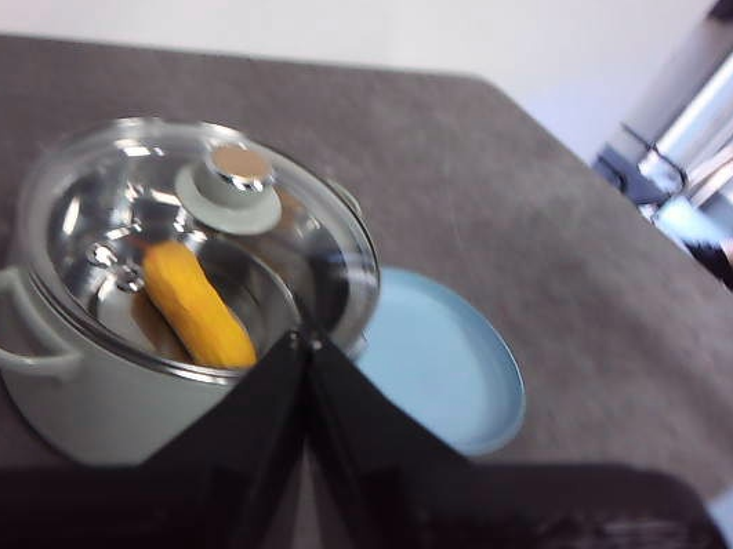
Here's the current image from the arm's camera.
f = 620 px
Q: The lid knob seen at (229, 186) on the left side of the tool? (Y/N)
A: Y.
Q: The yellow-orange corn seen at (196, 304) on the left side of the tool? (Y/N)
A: Y.
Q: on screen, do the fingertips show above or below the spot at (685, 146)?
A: Below.
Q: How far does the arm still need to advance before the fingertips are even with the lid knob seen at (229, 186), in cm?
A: 24 centimeters.
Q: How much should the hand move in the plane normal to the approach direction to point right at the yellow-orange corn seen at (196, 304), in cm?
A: 7 centimeters left / 13 centimeters down.
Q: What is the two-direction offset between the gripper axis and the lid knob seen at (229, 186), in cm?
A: 4 centimeters left / 4 centimeters down.
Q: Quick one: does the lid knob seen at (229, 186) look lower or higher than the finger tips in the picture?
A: Higher.
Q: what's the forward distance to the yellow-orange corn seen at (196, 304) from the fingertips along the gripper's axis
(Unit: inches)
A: 10 inches.
